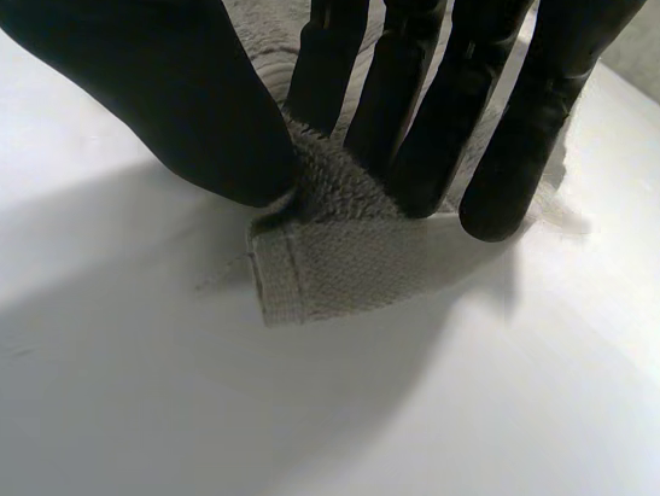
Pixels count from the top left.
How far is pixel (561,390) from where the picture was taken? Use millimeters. 137 mm.
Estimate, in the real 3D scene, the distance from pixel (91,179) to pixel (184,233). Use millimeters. 28 mm.
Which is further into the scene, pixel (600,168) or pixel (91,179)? Pixel (600,168).
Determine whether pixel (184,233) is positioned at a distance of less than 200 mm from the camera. Yes.
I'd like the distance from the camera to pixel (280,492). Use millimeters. 91 mm.
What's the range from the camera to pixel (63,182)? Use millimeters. 118 mm.
